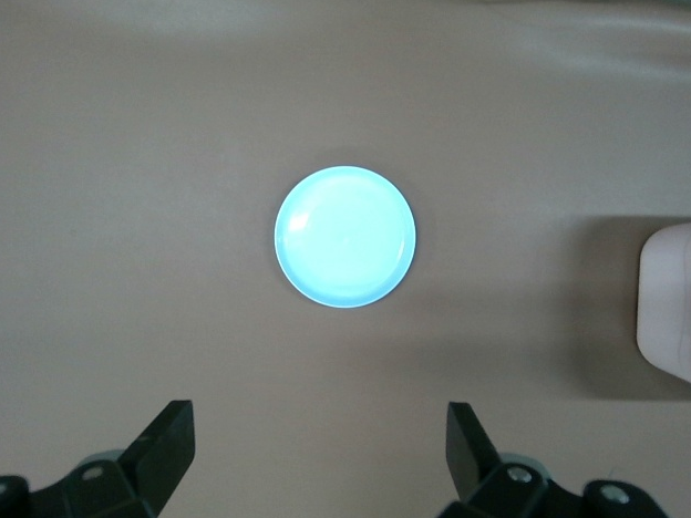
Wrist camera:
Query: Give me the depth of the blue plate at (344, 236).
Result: about 0.576 m
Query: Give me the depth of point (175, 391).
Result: about 0.584 m
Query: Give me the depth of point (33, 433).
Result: about 0.583 m
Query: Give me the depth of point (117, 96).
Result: about 0.574 m
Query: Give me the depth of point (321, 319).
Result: about 0.585 m
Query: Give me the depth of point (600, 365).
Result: about 0.592 m
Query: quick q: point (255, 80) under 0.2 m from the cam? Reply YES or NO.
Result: NO
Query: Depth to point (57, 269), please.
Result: about 0.578 m
